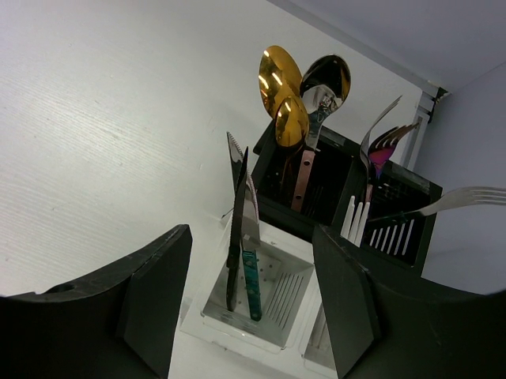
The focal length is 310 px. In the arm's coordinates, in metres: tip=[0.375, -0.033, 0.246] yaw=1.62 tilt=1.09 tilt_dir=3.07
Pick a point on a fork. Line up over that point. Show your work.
Fork: at (464, 197)
Spot straight below the gripper: (220, 243)
Offset right in the image ≈ 0.219 m
Offset up in the image ≈ 0.043 m
Image right, in the arm's axes = (cos(yaw), sin(yaw)) = (cos(1.62), sin(1.62)) = (-0.049, 0.999)
Image up, in the arm's axes = (-sin(yaw), cos(yaw)) = (-0.999, -0.049)
Move = offset right · image right + offset up · image up = 0.219 · (-0.049, 0.999) + 0.043 · (-0.999, -0.049) = (-0.054, 0.217) m
Goal = tip + move = (0.375, -0.033) + (-0.054, 0.217) = (0.321, 0.184) m
Length of the move = √((-0.054)² + 0.217²) = 0.224 m
Lined up before the move (within 0.02 m)? 0.224 ≥ 0.02, so no
